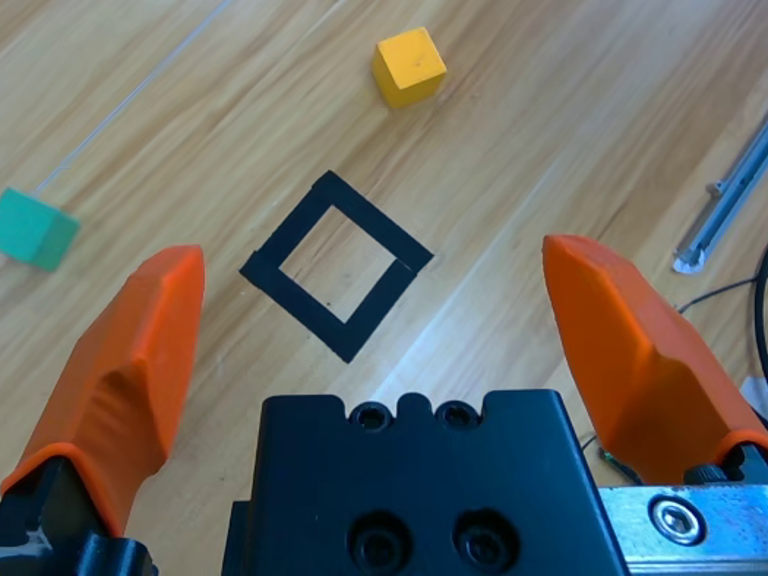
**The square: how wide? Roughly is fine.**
10 centimetres

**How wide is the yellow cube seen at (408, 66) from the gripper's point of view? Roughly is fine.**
5 centimetres

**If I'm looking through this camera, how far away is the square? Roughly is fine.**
42 centimetres

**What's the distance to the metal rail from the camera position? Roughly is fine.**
44 centimetres

